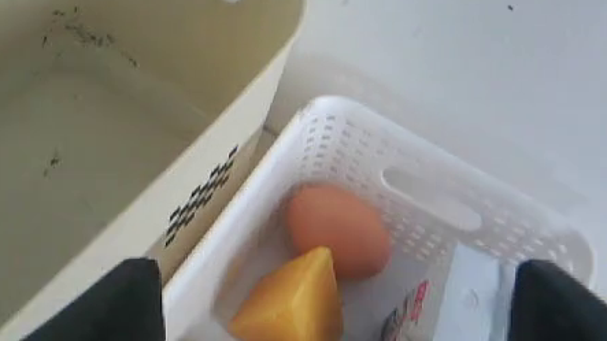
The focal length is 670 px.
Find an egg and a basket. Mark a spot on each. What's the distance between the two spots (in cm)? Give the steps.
Egg: pixel (326, 215), depth ≈ 33.4 cm
Basket: pixel (436, 201), depth ≈ 33.2 cm
Difference across the image ≈ 5.4 cm
Depth difference = 33.4 - 33.2 = 0.2 cm
Straight-line distance = √(difference across the image² + depth difference²) = √(5.4² + 0.2²) = 5.4 cm
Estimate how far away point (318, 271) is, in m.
0.290
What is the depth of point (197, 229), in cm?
30.9
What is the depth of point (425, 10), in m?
0.281
